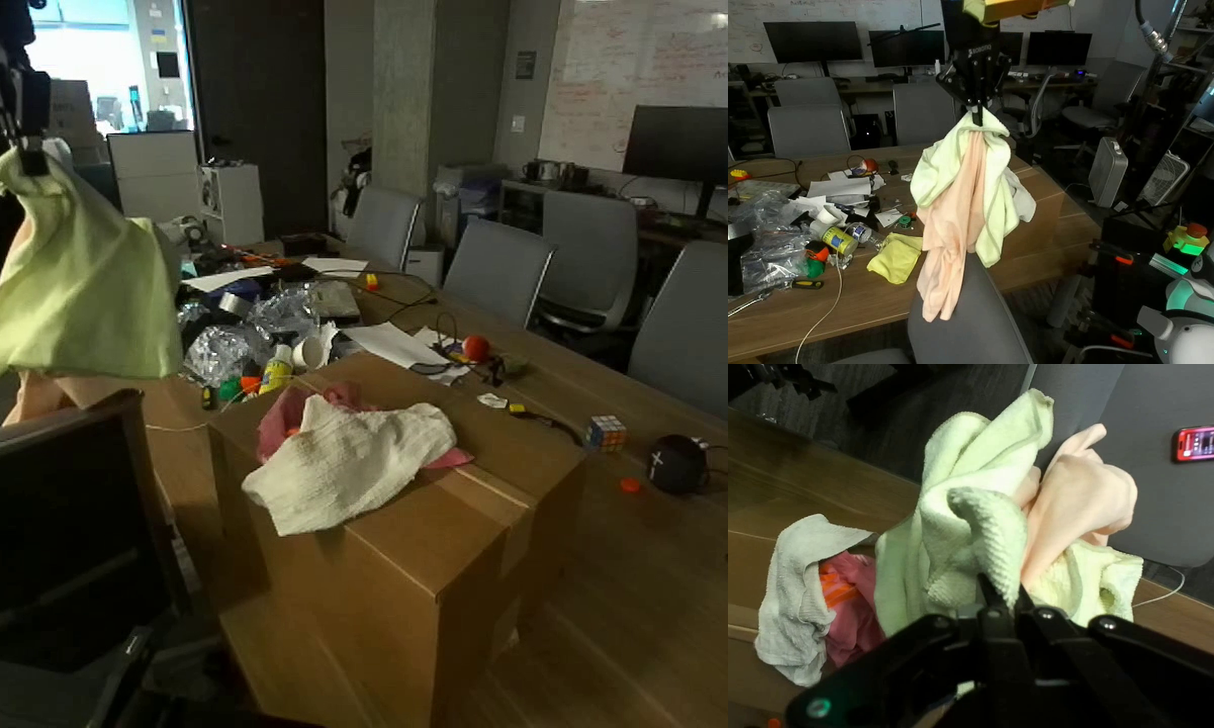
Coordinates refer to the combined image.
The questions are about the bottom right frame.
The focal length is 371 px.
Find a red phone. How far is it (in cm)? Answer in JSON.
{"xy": [1210, 441], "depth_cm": 84.0}
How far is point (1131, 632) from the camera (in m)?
0.115
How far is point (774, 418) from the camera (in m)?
1.555
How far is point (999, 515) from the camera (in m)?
0.149
